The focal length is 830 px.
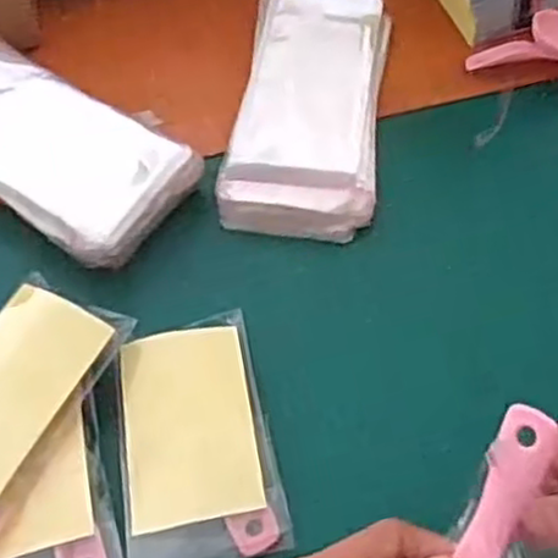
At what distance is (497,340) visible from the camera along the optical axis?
0.452 metres

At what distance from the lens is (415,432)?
436 mm

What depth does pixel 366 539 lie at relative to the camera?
314 mm

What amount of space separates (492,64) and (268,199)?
0.187 meters

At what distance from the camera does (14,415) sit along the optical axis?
0.392 meters

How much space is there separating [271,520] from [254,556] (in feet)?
0.052

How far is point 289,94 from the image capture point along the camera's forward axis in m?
0.501

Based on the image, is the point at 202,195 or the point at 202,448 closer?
the point at 202,448

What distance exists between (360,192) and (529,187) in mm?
107

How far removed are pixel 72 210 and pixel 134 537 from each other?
0.548ft

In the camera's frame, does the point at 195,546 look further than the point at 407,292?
No

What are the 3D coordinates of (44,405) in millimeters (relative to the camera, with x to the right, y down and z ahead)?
(-107, 57, 395)

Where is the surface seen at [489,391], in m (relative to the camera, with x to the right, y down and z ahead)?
(0.109, 0.057, 0.441)

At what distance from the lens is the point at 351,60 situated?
51.4 cm

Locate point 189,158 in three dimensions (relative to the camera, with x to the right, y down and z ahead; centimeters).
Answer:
(-5.0, -6.8, 46.1)

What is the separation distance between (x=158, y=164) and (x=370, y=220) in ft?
0.404

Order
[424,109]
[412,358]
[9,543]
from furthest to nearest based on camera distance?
[424,109]
[412,358]
[9,543]

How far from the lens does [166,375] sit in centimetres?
41.9

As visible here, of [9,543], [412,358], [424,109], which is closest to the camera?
[9,543]

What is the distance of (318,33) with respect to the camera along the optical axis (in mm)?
521

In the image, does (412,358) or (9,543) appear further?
(412,358)

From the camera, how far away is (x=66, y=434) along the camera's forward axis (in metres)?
0.395

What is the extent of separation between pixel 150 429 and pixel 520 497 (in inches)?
6.96
